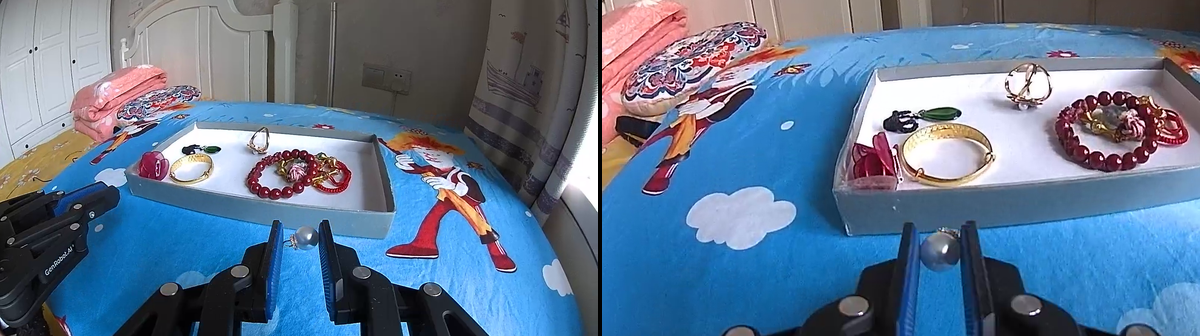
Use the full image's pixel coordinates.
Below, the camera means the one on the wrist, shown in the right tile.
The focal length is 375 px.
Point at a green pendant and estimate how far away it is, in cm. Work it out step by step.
Location: (937, 113)
Edge pixels: (919, 116), (961, 113)
Span in the image = sqrt((961 - 919)**2 + (116 - 113)**2) = 42 px
Actual span ~ 3.4 cm
Depth = focal length * actual span / span in the image = 375 * 3.4 / 42 = 30.4 cm
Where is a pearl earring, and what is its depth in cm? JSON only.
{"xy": [939, 252], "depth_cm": 11.3}
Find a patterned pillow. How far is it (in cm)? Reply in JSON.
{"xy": [697, 61], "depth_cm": 61.0}
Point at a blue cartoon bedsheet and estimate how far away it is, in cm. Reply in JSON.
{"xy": [760, 289], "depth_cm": 17.2}
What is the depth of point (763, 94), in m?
0.385
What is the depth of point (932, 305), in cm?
16.4
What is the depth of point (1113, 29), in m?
0.528
